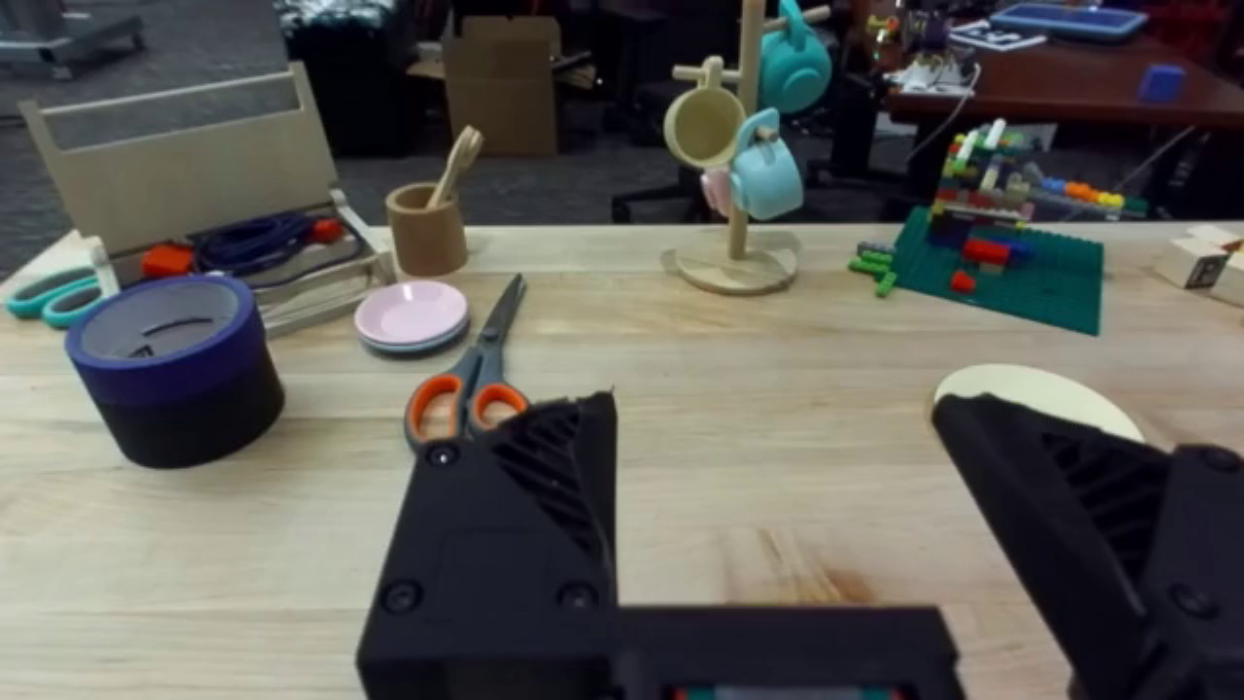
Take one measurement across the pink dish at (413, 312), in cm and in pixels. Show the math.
Real size ≈ 7.9 cm
Edge pixels: (354, 318), (466, 307)
Size in pixels = √((466 − 354)² + (318 − 307)²) = 113 px
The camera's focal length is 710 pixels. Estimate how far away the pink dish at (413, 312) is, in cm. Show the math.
Distance from the camera = focal length × real size / size in pixels = 710 × 7.9 / 113 = 49.6 cm
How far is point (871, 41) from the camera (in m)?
1.49
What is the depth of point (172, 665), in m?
0.31
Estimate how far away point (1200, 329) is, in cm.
52.2
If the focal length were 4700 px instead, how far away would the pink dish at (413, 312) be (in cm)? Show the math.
Distance from the camera = focal length × real size / size in pixels = 4700 × 7.9 / 113 = 328.6 cm
